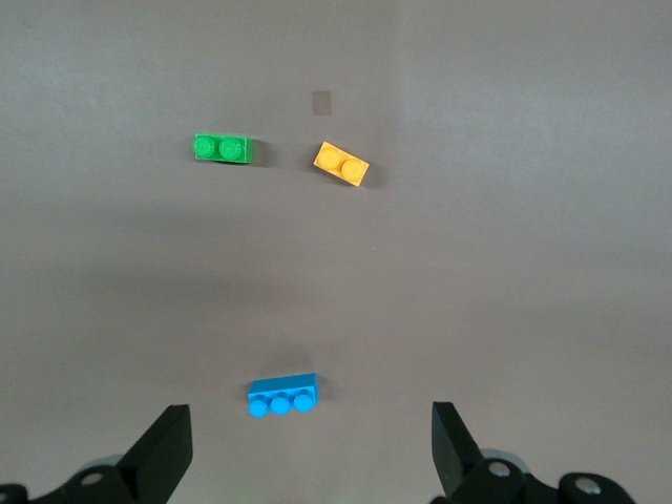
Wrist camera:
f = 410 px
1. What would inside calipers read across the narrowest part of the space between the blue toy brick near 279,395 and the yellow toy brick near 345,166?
about 11 in
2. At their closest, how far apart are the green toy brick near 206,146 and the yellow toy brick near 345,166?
about 3 in
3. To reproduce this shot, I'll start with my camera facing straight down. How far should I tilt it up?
about 12 deg
